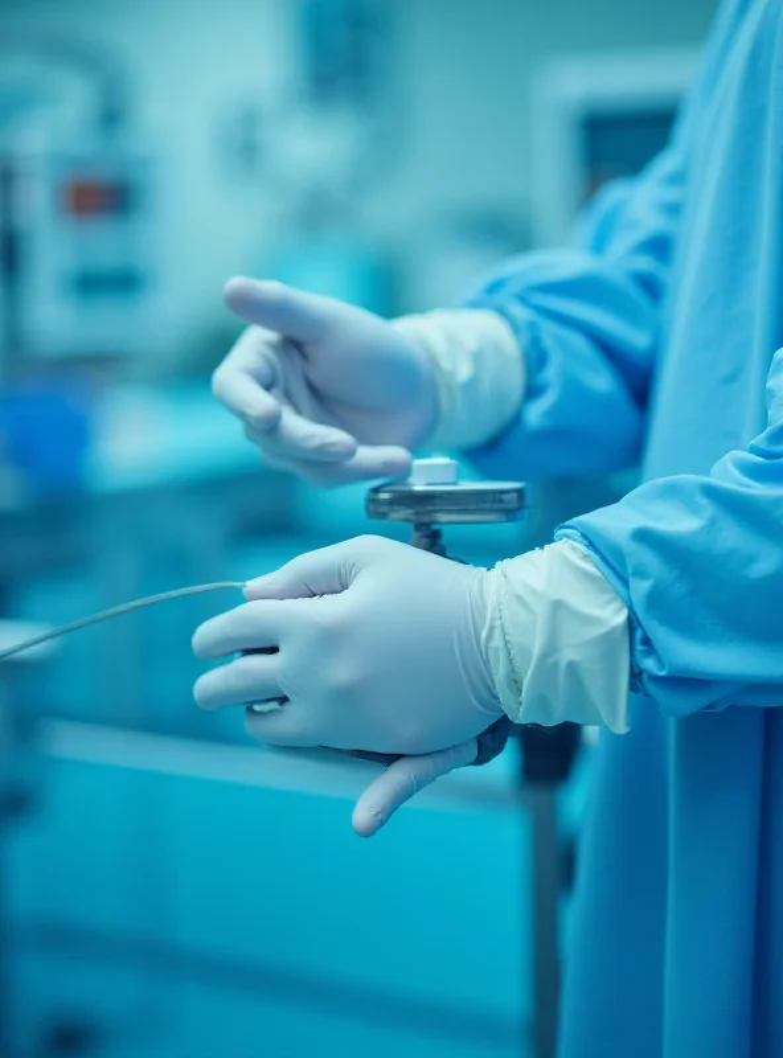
what's the real distance the white latex glove seen at [363, 661] to the surgical glove seen at [364, 382]
Answer:
About 28.9 centimetres.
How wide does the surgical glove seen at [364, 382] measure?
Answer:
About 10.8 centimetres.
depth of the surgical glove seen at [364, 382]
Answer:
About 120.0 centimetres.
